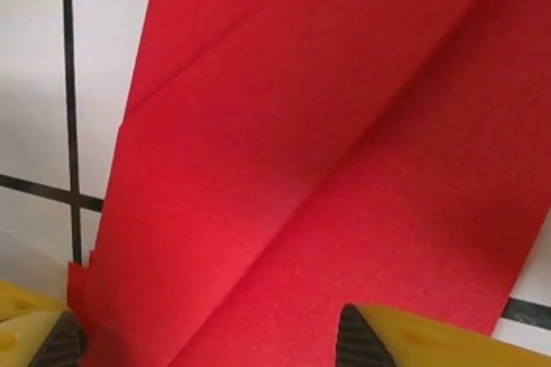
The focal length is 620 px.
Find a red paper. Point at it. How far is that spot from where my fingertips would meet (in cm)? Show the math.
Where the fingertips would meet: at (208, 340), depth ≈ 9.3 cm
Red paper: at (277, 199), depth ≈ 12.9 cm
Forward = object depth − fingertip depth = 12.9 − 9.3 = 3.6 cm
Right of the fingertips ≈ 1.5 cm
Down from the fingertips ≈ -1.6 cm
Straight-line distance = √(forward² + right² + down²) = √(3.6² + 1.5² + (-1.6)²) = 4.2 cm
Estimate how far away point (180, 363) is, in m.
0.154
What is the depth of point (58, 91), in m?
0.175
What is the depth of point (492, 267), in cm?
10.5
